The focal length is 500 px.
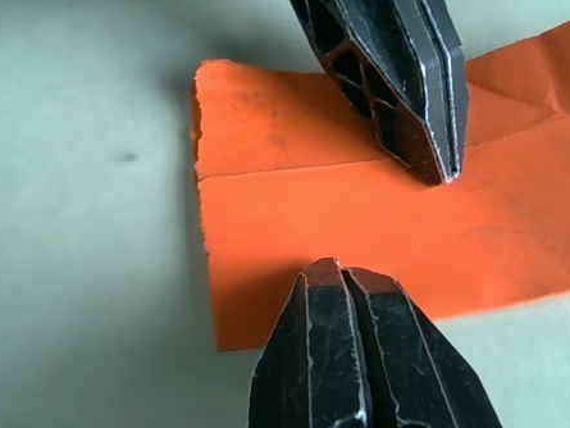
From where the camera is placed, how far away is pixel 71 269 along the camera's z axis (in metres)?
0.11

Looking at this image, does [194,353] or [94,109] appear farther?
[94,109]

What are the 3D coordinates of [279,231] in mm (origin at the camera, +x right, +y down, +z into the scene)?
(-1, 4, 108)

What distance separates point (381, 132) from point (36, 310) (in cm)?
8.3

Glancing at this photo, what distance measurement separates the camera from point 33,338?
9.9 cm

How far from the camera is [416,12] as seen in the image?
10.5 centimetres

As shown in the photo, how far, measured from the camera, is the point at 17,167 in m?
0.12

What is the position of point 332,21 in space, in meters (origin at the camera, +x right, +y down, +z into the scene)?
(0.011, -0.043, 0.113)

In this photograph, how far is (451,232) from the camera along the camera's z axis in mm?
112

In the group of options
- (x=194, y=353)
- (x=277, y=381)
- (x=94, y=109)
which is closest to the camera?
(x=277, y=381)

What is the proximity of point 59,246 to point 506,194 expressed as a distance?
0.333 feet

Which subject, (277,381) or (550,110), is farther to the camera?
(550,110)

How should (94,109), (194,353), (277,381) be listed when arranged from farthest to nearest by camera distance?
(94,109) > (194,353) > (277,381)

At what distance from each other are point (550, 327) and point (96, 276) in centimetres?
9.7

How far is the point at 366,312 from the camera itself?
74mm

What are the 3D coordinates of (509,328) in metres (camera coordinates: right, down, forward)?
(0.048, 0.024, 0.104)

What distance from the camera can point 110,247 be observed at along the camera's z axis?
0.359 ft

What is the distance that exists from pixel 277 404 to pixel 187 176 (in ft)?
0.23

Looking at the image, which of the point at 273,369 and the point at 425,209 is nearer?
the point at 273,369

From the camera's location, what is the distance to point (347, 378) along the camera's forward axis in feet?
0.20

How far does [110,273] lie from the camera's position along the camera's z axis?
107mm

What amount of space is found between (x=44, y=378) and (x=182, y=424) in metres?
0.03

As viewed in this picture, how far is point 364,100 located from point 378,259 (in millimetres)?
38
